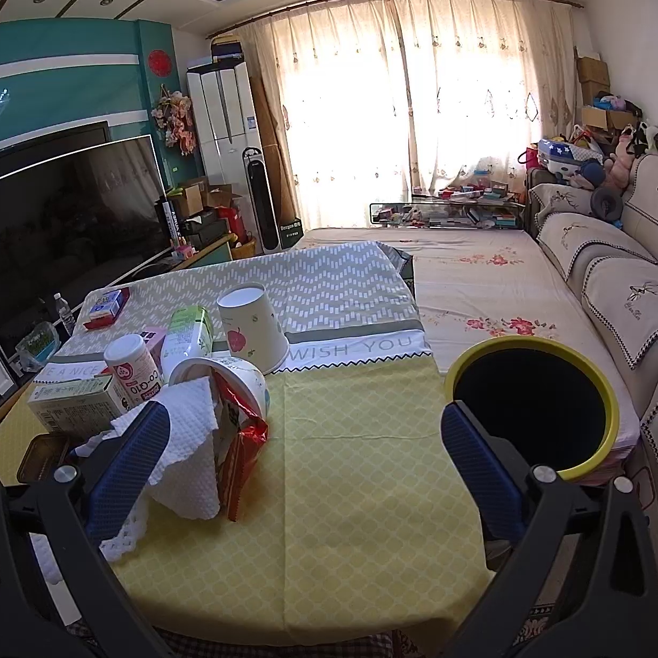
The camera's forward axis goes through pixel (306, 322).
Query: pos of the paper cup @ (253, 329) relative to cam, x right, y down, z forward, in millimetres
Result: -52, 16, 330
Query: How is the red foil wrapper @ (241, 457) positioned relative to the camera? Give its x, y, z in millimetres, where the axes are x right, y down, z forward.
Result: -42, 94, 198
